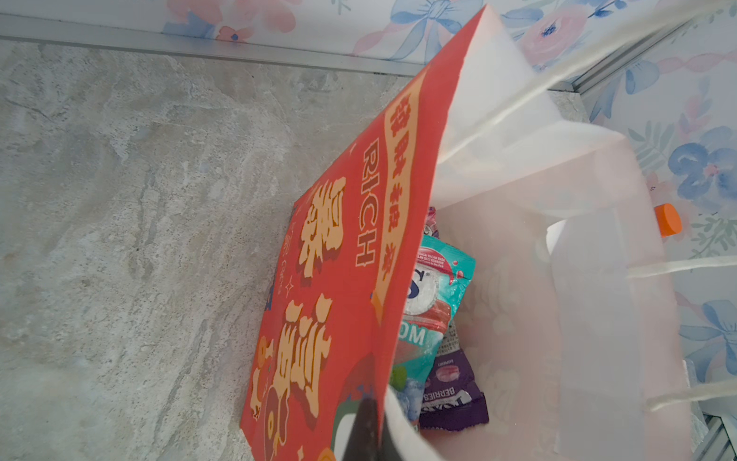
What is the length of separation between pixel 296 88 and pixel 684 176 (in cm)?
76.9

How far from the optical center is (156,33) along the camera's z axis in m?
0.356

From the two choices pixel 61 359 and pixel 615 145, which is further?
pixel 61 359

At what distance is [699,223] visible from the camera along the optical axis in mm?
606

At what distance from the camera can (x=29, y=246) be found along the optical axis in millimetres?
260

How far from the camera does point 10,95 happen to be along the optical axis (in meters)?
0.281

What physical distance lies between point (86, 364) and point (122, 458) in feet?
0.241

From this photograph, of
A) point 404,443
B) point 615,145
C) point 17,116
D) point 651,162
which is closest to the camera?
point 404,443

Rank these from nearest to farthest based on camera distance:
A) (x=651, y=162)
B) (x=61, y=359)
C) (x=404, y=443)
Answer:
(x=404, y=443) → (x=61, y=359) → (x=651, y=162)

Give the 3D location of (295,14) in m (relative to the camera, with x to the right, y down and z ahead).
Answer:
(-0.088, -0.244, 0.390)

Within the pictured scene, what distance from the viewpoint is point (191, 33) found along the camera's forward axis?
374 mm

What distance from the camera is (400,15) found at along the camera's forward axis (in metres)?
0.435

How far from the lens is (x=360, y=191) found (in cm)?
12.1

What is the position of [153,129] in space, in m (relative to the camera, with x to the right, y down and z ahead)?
(-0.210, -0.092, 0.320)

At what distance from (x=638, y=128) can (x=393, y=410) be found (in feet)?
2.857

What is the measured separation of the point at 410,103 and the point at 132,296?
0.293 m

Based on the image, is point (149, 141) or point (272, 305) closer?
point (272, 305)

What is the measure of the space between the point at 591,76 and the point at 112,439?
0.992 m

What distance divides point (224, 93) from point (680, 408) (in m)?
0.457

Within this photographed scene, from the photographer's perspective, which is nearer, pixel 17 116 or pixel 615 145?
pixel 615 145

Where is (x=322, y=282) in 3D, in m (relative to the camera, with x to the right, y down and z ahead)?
(-0.020, 0.021, 0.137)

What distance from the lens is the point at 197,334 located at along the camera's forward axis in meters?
0.290

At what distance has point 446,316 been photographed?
8.15 inches
